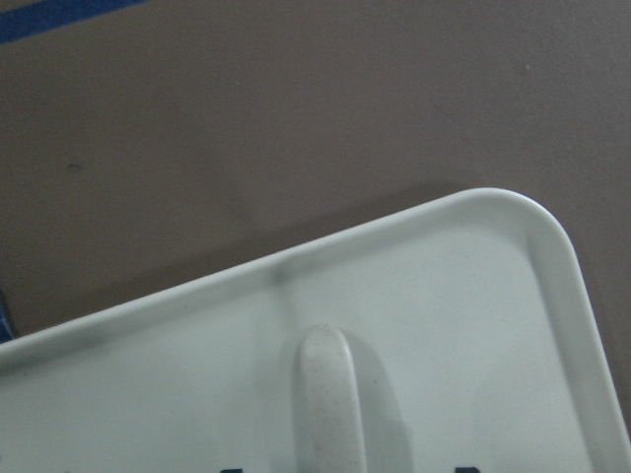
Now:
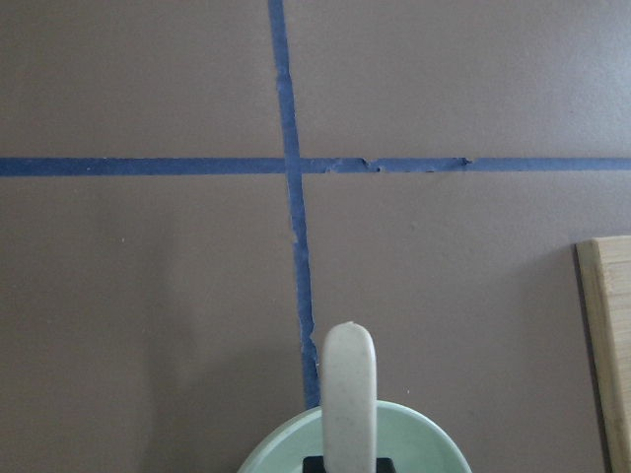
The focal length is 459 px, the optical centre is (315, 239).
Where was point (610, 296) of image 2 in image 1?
out of view
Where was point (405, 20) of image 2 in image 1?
out of view
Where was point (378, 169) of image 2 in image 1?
out of view
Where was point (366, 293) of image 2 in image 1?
out of view
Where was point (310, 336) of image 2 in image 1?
out of view
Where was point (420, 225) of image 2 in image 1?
out of view
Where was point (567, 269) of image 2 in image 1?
out of view
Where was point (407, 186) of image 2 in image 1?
out of view
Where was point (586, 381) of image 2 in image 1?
out of view
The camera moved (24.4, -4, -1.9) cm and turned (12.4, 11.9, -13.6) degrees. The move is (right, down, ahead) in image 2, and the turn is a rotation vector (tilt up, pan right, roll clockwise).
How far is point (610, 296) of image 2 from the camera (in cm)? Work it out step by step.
Same point in image 1: out of view, so can't triangulate
Depth by eye: about 33.3 cm
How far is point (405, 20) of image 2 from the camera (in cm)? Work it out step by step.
Same point in image 1: out of view, so can't triangulate
Depth by eye: about 32.9 cm
